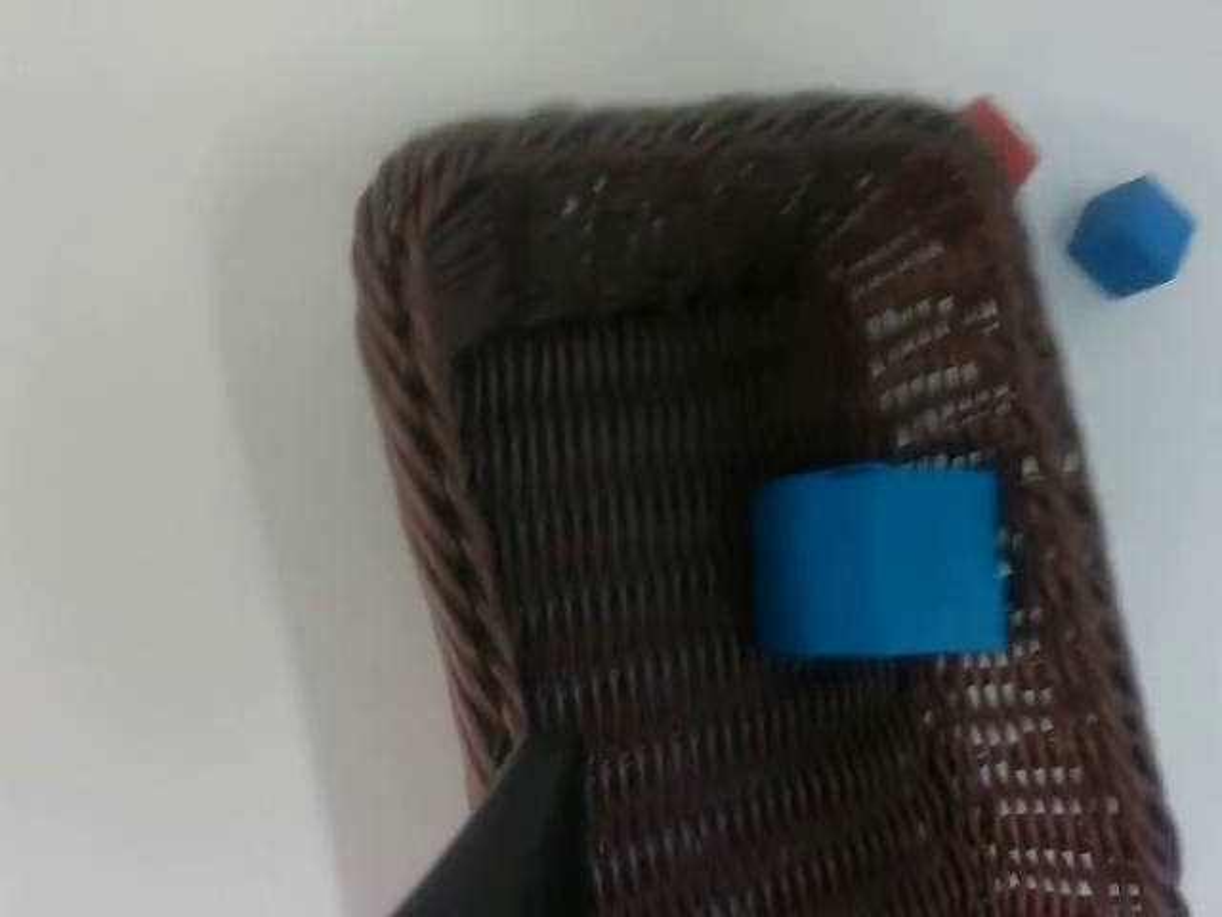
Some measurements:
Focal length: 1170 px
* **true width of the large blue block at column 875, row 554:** 3 in.
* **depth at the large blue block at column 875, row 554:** 12 in.
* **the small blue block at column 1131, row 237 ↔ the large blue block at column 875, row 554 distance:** 8 in.
